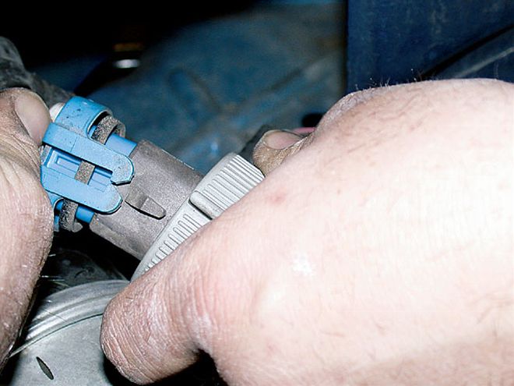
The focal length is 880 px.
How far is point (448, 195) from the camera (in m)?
0.153
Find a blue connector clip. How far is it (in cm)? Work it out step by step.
Location: (88, 154)
Edge pixels: (75, 97), (89, 220)
Size in the image = √((89 - 75)² + (220 - 97)²) = 124 px
True size ≈ 2.8 cm
Distance from the camera = focal length × true size / size in the image = 880 × 2.8 / 124 = 19.9 cm
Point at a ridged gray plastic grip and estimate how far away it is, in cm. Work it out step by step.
Location: (204, 206)
Edge pixels: (132, 276), (248, 162)
Size in the image = √((248 - 132)² + (276 - 162)²) = 163 px
True size ≈ 3.6 cm
Distance from the camera = focal length × true size / size in the image = 880 × 3.6 / 163 = 19.4 cm
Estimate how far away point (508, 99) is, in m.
0.159
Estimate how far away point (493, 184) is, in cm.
15.1
